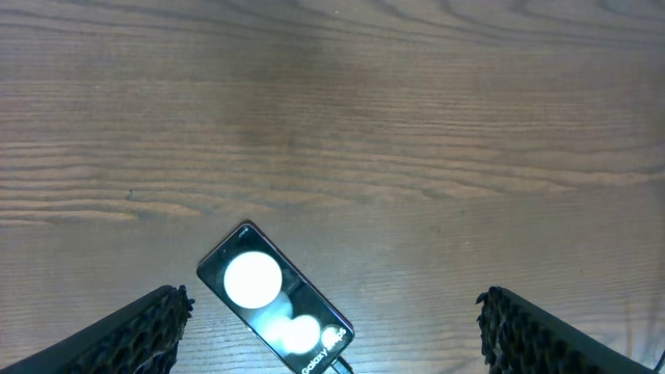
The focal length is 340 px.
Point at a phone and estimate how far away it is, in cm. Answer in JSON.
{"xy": [245, 270], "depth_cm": 33.5}
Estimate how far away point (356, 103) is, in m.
0.384
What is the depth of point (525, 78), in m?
0.429
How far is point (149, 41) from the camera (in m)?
0.351
